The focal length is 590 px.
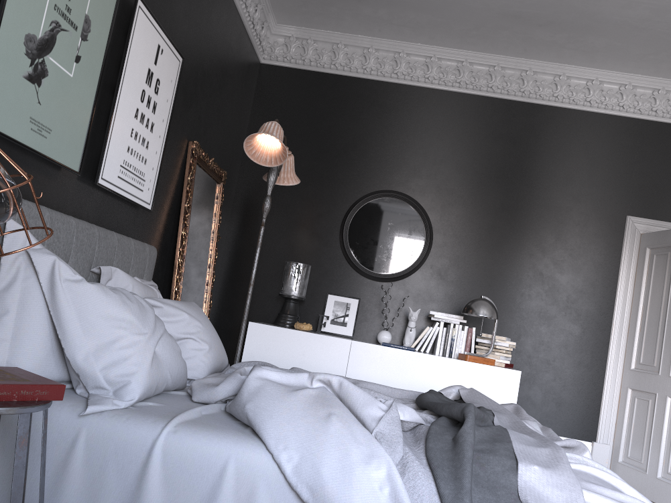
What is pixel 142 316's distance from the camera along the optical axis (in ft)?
8.03

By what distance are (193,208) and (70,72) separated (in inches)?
79.3

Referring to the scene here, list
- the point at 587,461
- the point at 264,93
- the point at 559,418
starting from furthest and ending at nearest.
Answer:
the point at 264,93
the point at 559,418
the point at 587,461

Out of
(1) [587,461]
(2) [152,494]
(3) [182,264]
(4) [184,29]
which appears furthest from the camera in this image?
(3) [182,264]

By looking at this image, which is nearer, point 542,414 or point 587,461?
point 587,461

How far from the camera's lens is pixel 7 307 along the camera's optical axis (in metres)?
2.20

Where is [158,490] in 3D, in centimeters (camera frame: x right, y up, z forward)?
(-60, -81, 198)

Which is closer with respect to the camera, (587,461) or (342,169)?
(587,461)

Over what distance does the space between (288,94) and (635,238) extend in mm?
3728

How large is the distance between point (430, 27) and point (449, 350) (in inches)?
120

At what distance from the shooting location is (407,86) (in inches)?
241

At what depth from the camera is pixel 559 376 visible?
5.66m

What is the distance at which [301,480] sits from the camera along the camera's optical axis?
1.93m

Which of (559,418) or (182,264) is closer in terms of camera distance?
(182,264)

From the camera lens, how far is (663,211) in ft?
19.0

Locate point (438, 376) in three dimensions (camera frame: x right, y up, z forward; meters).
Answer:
(0.88, -1.07, 5.09)

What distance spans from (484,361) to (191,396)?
315 cm

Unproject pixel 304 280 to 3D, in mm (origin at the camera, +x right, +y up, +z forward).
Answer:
(-295, -276, 5677)

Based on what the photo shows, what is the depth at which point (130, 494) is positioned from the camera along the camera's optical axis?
1.99 metres

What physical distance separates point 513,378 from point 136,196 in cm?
339

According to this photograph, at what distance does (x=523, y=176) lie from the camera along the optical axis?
5.92m

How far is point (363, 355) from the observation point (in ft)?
16.9

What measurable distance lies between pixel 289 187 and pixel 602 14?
125 inches
